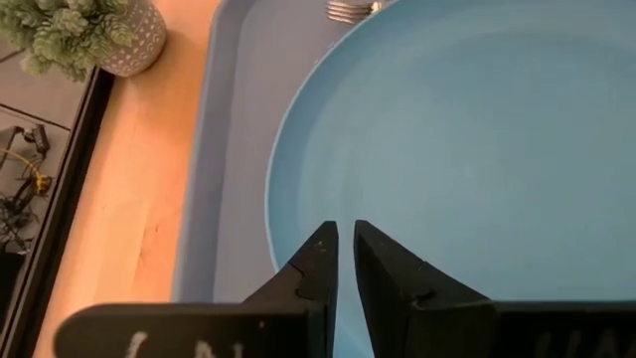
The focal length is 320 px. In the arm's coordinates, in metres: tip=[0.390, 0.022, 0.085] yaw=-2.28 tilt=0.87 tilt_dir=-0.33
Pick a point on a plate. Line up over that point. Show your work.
Plate: pixel (455, 139)
Where the gripper would land: (400, 275)
Error right in the picture ~ 0.041 m
Error up in the picture ~ 0.075 m
Picture right, in the arm's axes = (cos(yaw), sin(yaw)) = (cos(-2.28), sin(-2.28)) = (-0.651, -0.759)
Picture up, in the arm's axes = (-sin(yaw), cos(yaw)) = (0.759, -0.651)
Move = error right * picture right + error up * picture up = 0.041 * (-0.651, -0.759) + 0.075 * (0.759, -0.651) = (0.030, -0.080) m
Target = tip + move = (0.390, 0.022) + (0.030, -0.080) = (0.420, -0.058) m
Length of the move = sqrt(0.030**2 + (-0.080)**2) = 0.085 m
Lined up before the move (within 0.02 m)? 0.085 >= 0.02, so no
